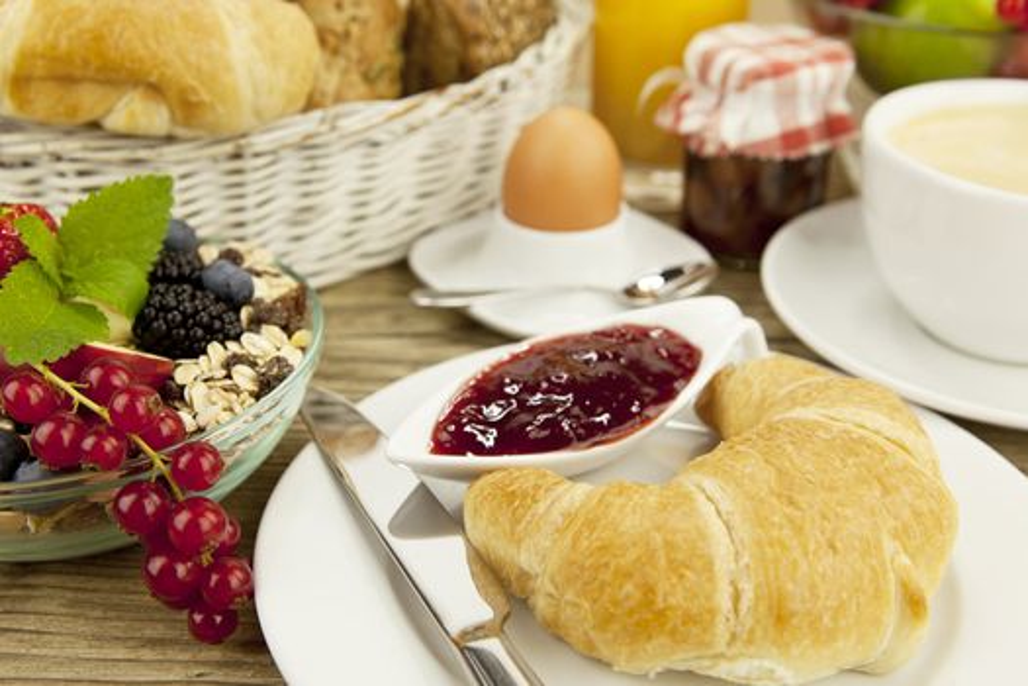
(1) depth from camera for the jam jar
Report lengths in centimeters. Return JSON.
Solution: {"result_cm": 74.2}
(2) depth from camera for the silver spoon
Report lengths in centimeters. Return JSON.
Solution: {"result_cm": 72.0}
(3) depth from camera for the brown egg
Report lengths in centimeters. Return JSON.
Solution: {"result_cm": 72.4}
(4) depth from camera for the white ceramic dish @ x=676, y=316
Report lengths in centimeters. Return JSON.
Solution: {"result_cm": 63.8}
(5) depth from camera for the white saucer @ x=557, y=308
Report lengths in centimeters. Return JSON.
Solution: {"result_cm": 71.5}
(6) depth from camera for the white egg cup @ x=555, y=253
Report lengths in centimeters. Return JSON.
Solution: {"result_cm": 72.8}
